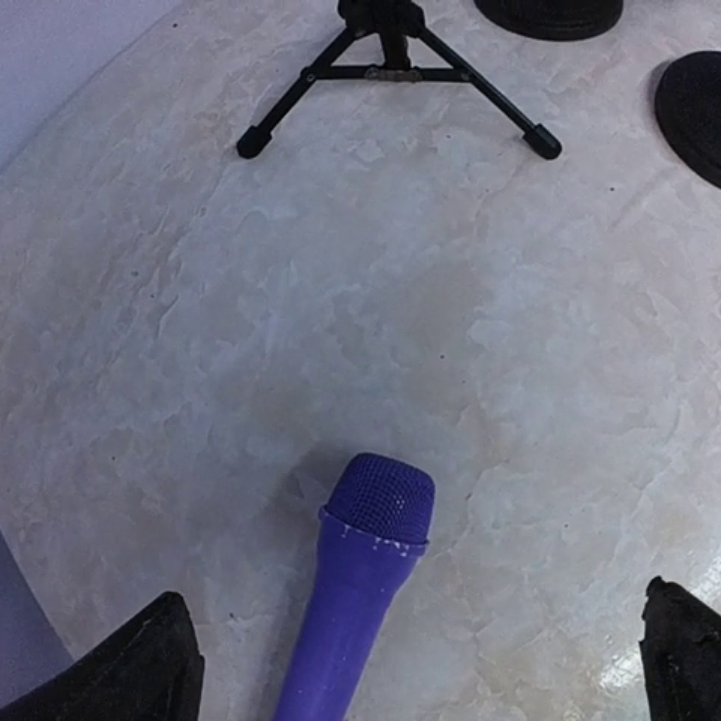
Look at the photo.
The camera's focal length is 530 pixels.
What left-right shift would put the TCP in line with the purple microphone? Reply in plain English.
0.6 inches left, more or less.
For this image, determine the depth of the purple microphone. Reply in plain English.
8.1 inches from the camera.
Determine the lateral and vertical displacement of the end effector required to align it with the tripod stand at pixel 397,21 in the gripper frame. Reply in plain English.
Translate 0.3 inches left and 5.6 inches up.
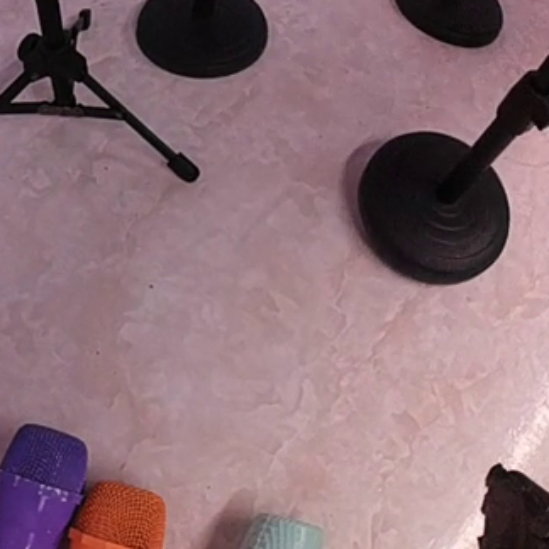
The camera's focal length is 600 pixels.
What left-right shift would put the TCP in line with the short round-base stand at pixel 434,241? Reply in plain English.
5.6 inches right, more or less.
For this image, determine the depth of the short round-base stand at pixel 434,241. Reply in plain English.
15.2 inches from the camera.
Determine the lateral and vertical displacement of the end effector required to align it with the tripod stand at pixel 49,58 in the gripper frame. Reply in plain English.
Translate 4.4 inches left and 0.8 inches up.
